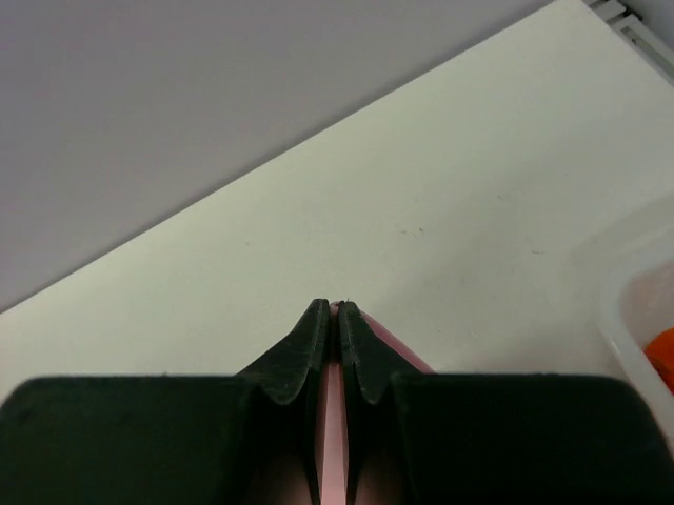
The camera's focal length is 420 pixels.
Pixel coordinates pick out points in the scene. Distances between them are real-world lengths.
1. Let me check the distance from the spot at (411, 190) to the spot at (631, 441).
approximately 40.8 centimetres
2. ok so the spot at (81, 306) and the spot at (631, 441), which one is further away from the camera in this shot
the spot at (81, 306)
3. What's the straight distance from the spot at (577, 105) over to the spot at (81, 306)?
approximately 61.7 centimetres
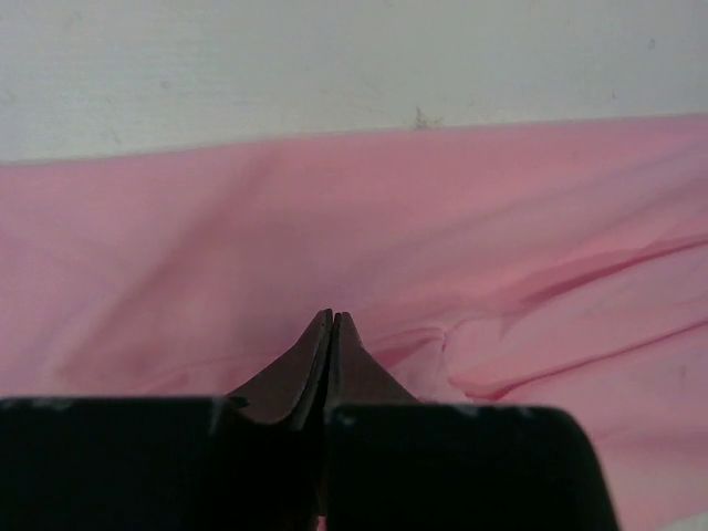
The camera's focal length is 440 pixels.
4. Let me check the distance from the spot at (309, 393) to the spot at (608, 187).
approximately 21.1 centimetres
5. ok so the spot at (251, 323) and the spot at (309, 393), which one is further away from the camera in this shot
the spot at (251, 323)
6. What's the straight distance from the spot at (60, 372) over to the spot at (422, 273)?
approximately 14.8 centimetres
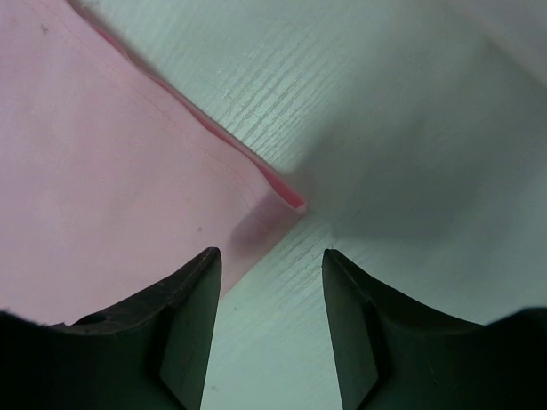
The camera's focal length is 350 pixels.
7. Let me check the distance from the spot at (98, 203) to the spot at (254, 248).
approximately 8.7 centimetres
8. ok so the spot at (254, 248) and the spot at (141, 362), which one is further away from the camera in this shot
the spot at (254, 248)
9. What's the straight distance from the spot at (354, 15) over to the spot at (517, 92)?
approximately 6.5 centimetres
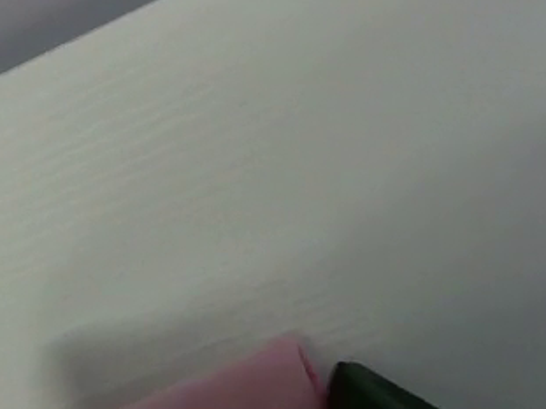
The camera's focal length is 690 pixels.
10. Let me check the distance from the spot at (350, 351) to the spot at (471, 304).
approximately 2.6 centimetres
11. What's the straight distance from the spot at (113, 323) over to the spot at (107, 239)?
approximately 2.1 centimetres
